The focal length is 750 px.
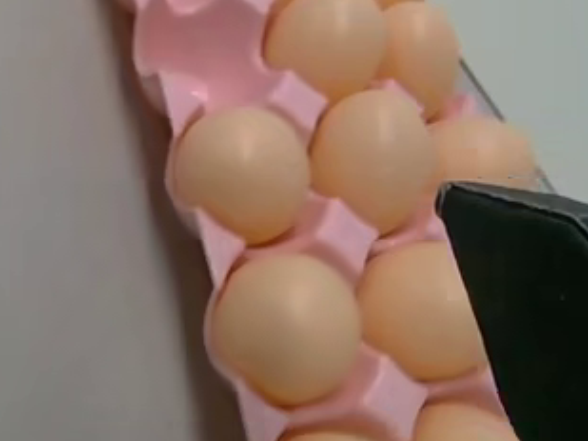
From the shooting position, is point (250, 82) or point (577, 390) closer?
point (577, 390)

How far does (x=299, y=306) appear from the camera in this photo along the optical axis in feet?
0.65

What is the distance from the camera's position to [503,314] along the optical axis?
0.315 ft

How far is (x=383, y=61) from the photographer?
277 mm

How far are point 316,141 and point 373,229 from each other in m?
0.03

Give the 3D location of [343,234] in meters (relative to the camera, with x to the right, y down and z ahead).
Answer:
(0.014, 0.004, 0.229)

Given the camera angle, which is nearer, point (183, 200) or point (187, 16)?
point (183, 200)

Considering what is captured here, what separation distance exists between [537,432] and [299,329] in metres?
0.11

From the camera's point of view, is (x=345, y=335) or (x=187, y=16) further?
(x=187, y=16)

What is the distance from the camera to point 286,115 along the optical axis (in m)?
0.24

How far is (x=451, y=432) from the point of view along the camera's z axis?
0.22m

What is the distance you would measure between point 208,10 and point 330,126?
0.194 ft

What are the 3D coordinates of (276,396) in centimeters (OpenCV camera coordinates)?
(-0.5, 4.4, 19.8)

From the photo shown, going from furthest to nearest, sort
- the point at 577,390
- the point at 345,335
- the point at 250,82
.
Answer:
the point at 250,82
the point at 345,335
the point at 577,390

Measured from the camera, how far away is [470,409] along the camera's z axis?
0.23m

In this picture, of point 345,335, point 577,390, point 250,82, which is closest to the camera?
point 577,390

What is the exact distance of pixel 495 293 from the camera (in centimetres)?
9.7

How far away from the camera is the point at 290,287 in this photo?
0.20 m

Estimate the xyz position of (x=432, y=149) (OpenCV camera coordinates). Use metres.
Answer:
(0.044, -0.023, 0.251)

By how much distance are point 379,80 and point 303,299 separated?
0.361ft

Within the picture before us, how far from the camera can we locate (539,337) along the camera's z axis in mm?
88

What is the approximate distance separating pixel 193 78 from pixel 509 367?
7.07 inches

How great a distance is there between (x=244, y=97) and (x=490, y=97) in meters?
0.17
